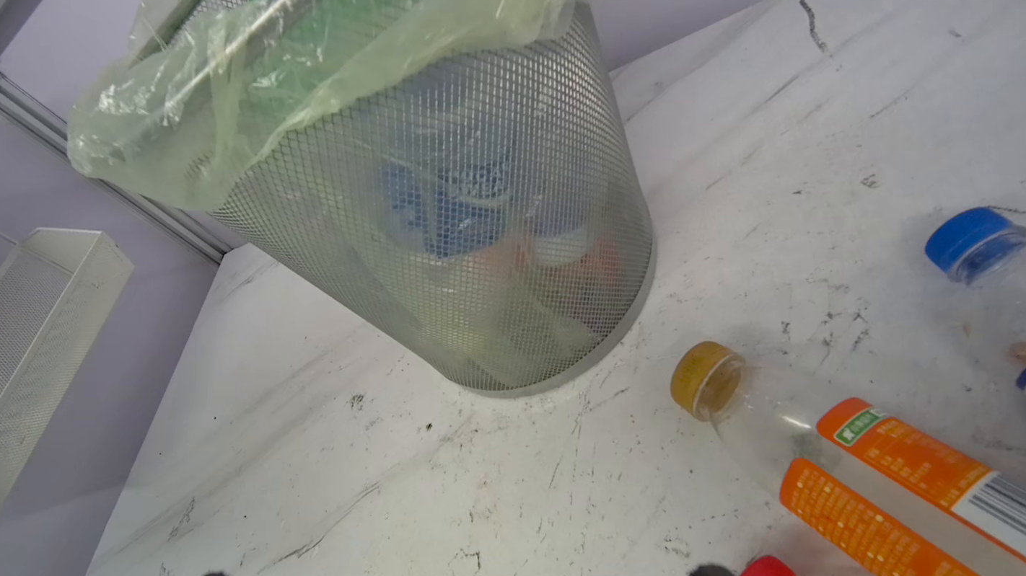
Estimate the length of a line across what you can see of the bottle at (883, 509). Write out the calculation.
True size ≈ 5.5 cm
Endpoints: (856, 561), (924, 433)
Apparent size = √((924 - 856)² + (561 - 433)²) = 145 px
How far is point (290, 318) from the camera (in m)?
0.616
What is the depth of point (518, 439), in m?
0.354
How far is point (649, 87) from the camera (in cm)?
45.8
